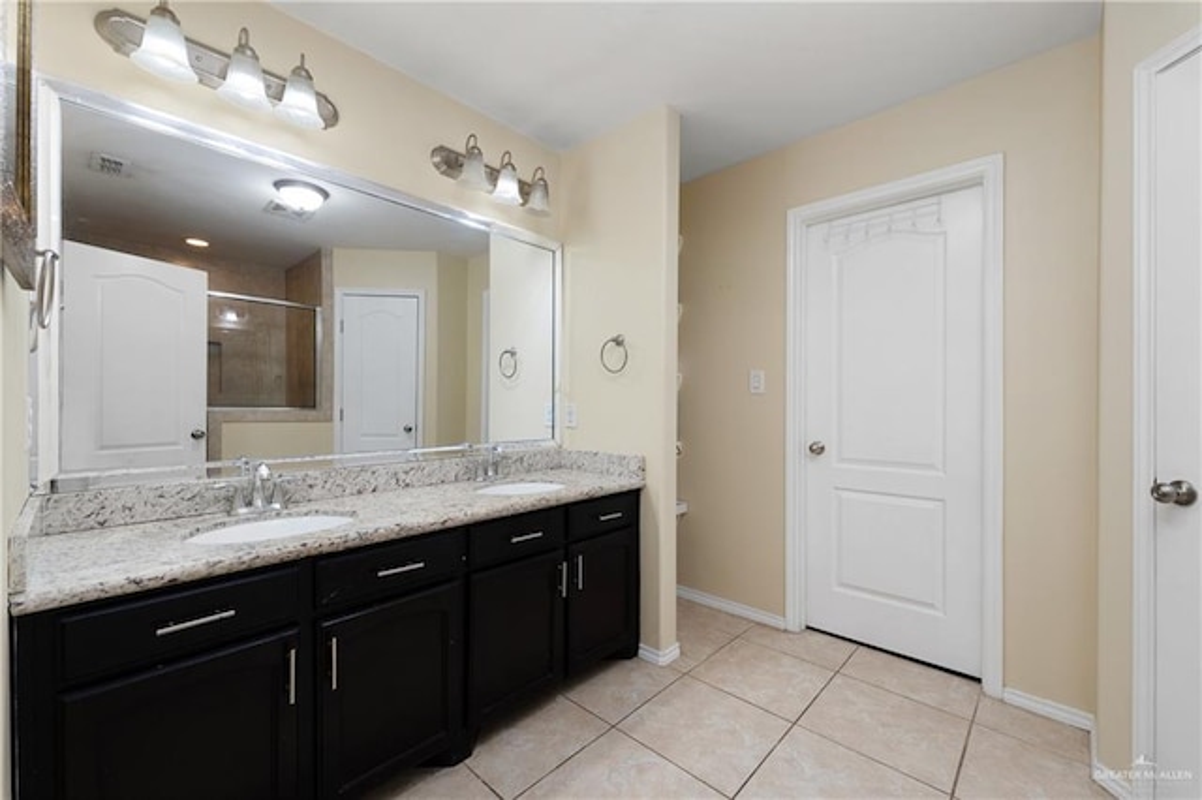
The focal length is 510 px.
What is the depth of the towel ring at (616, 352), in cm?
238.9
